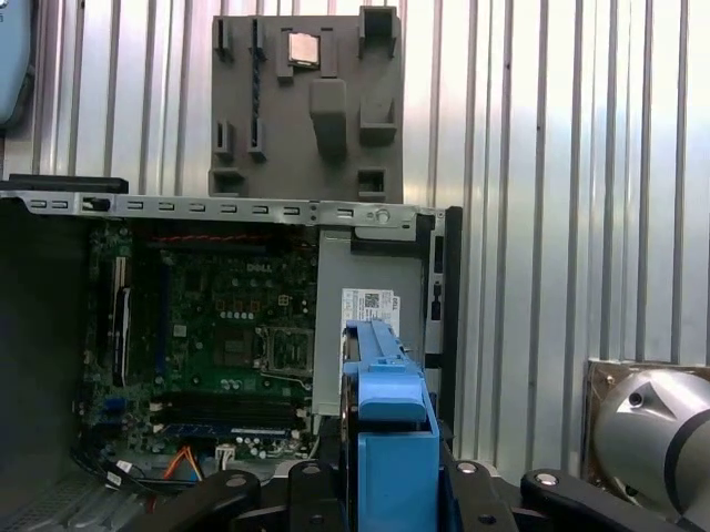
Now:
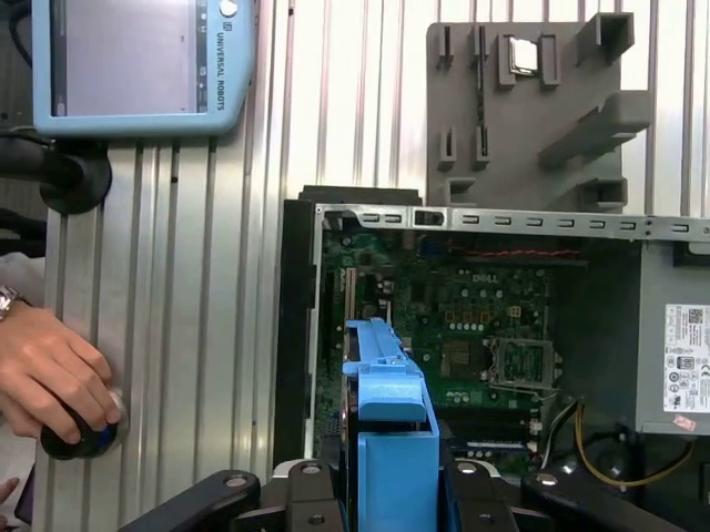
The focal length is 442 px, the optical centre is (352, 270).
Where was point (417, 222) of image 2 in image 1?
[84, 208]
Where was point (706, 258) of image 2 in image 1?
[374, 243]
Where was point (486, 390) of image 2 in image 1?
[259, 378]
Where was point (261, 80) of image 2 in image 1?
[50, 72]
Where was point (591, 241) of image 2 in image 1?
[269, 226]
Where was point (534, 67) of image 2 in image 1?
[314, 59]
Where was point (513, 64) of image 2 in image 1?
[289, 57]
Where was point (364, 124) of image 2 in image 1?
[151, 116]
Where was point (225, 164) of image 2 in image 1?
[14, 155]
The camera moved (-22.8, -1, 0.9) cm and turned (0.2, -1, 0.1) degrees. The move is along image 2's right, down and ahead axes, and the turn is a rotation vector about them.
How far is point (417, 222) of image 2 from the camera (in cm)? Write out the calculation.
Same point in image 1: (84, 208)
Lens distortion: small
Without the rotation = (84, 208) rotated by (-0.2, 1, -0.1) degrees = (94, 211)
Disparity in x = 94 - 417 = -323 px
Pixels from centre = 94 - 352 = -258 px
Depth = (focal length * move right - pixels from centre * move ahead) / disparity = (442 * (-22.8) - (-258) * 0.9) / (-323) = (-10077.6 - (-232.2)) / (-323) = -9845.4 / (-323) = 30.5 cm
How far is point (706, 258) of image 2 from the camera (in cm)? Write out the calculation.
Same point in image 1: (374, 243)
Lens distortion: small
Without the rotation = (374, 243) rotated by (-0.2, 1, -0.1) degrees = (382, 244)
Disparity in x = 382 - 706 = -324 px
Pixels from centre = 382 - 352 = 30 px
Depth = (focal length * move right - pixels from centre * move ahead) / disparity = (442 * (-22.8) - 30 * 0.9) / (-324) = (-10077.6 - 27) / (-324) = -10104.6 / (-324) = 31.2 cm
